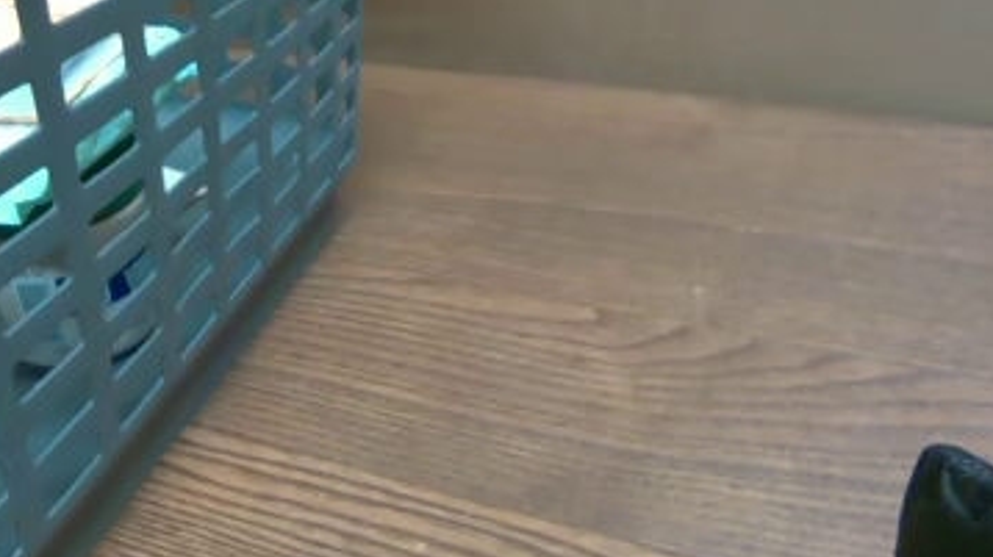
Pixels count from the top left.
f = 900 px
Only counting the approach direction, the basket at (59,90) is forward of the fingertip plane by 14.4 centimeters.
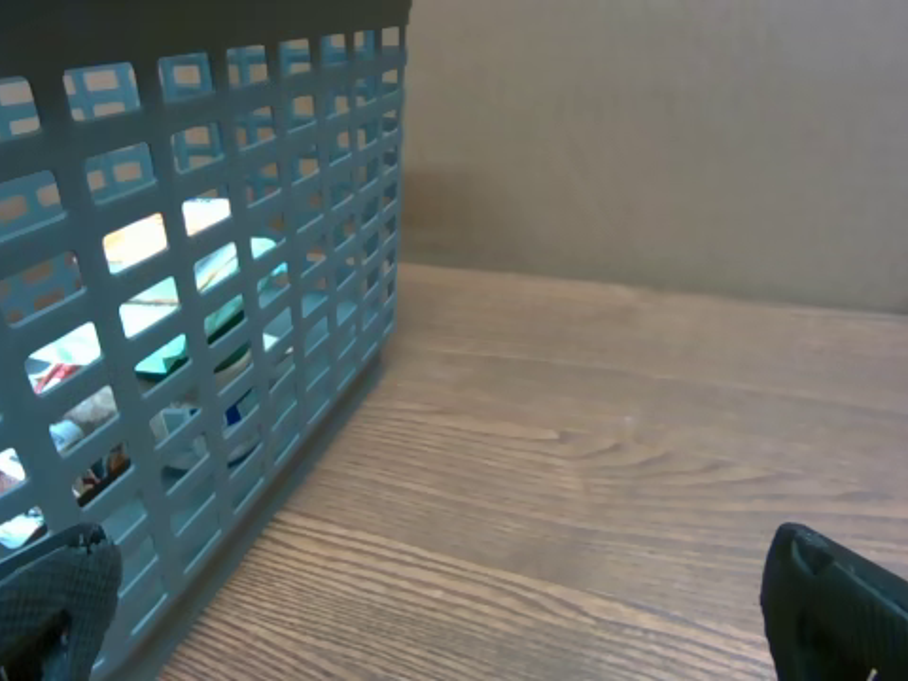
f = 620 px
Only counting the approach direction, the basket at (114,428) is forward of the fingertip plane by 10.3 centimeters.
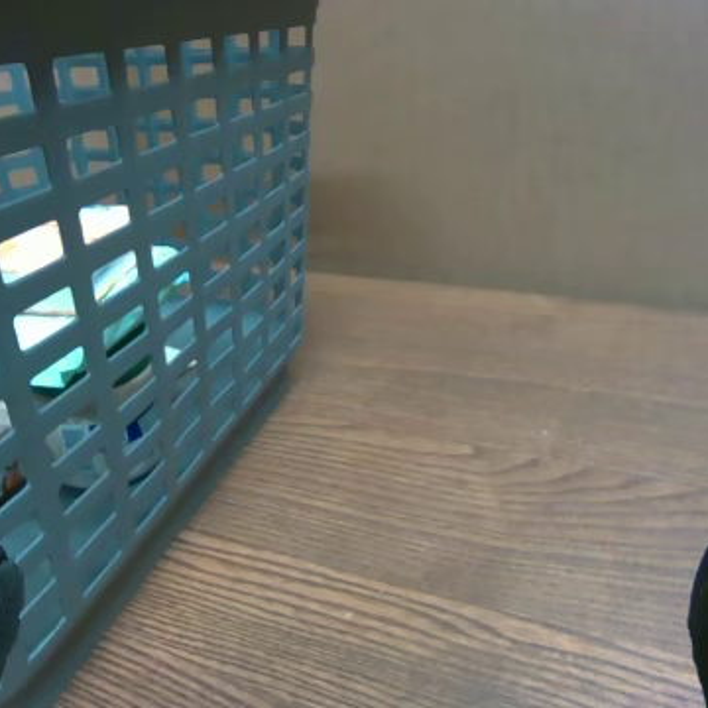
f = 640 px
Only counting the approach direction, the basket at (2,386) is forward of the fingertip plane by 10.9 centimeters.
